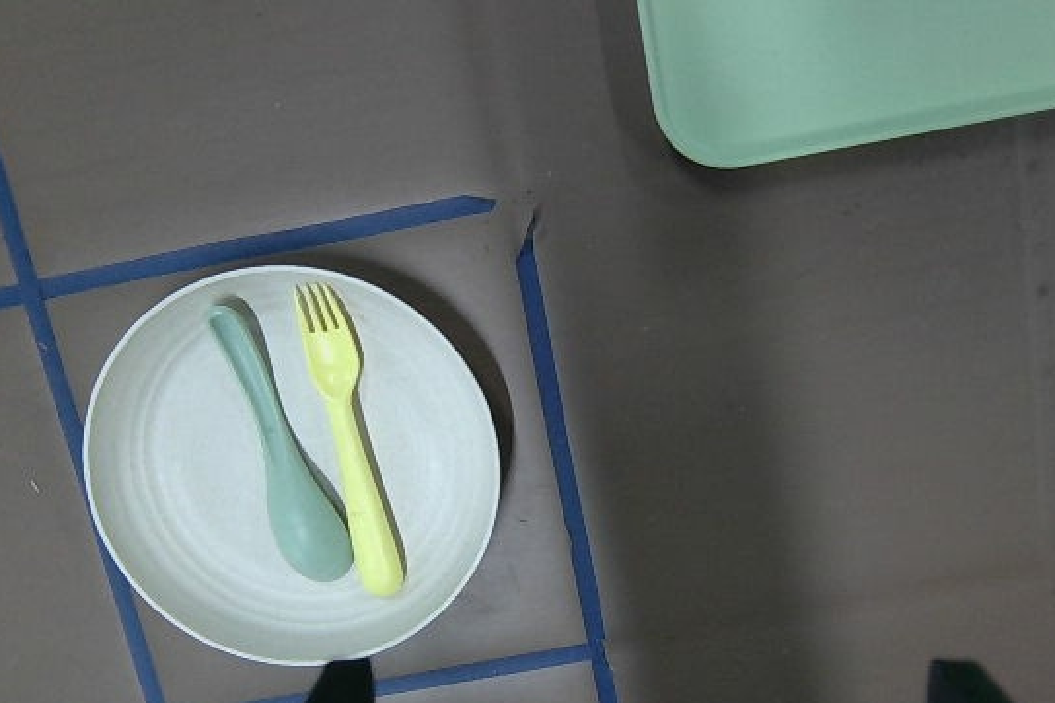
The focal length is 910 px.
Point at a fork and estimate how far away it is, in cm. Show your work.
Position in the image: (331, 351)
Endpoints: (316, 284), (390, 595)
Apparent size = sqrt((390 - 316)**2 + (595 - 284)**2) = 320 px
Actual size ~ 16.2 cm
Distance from the camera = focal length * actual size / apparent size = 910 * 16.2 / 320 = 46.1 cm
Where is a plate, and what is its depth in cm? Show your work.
Position in the image: (172, 443)
Endpoints: (84, 465), (499, 465)
Apparent size = 499 - 84 = 415 px
Actual size ~ 20.0 cm
Distance from the camera = focal length * actual size / apparent size = 910 * 20.0 / 415 = 43.9 cm
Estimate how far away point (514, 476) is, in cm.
47.0
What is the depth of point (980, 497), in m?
0.47
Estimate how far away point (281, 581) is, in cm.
48.0
